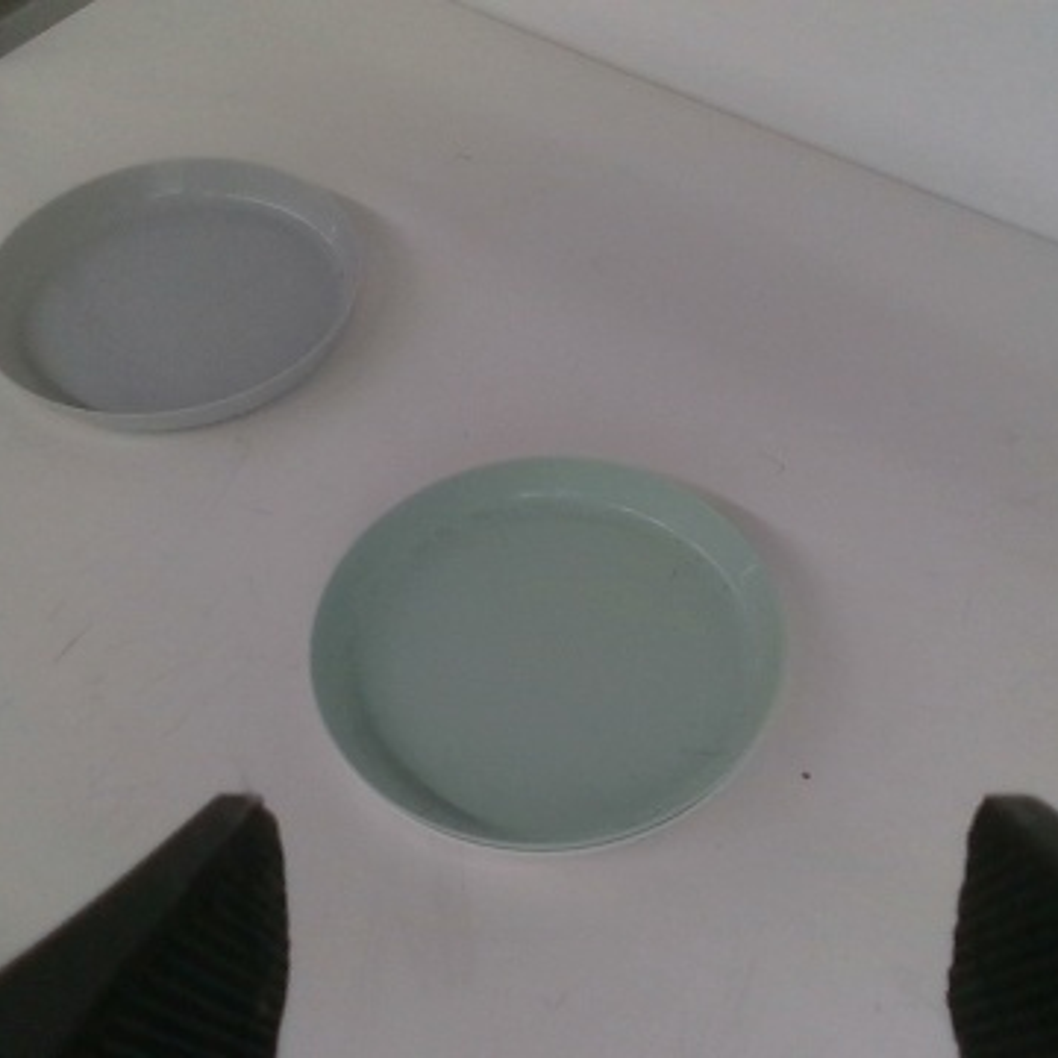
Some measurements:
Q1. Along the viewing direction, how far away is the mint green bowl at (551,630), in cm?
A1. Roughly 53.3 cm.

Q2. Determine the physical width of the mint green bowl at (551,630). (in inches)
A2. 7.1 in

